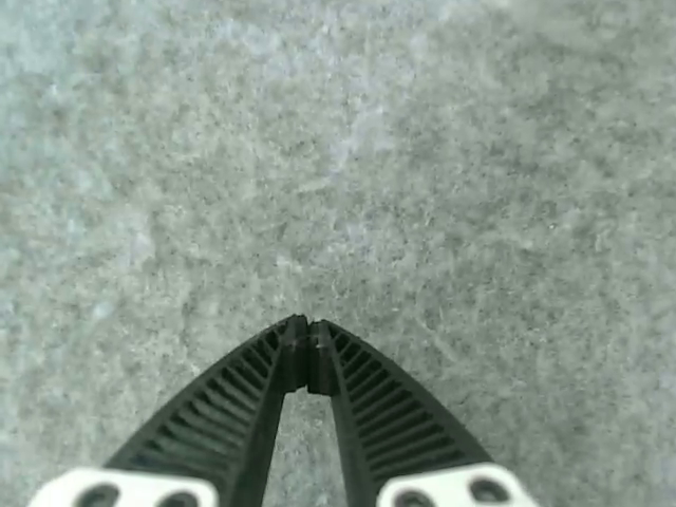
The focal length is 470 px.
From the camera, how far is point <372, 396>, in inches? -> 3.9
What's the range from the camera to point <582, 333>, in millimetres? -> 137
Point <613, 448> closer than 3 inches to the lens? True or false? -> false
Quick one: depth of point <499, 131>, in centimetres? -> 14.3
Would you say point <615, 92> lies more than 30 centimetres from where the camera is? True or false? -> false
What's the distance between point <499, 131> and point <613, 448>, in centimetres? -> 9.6
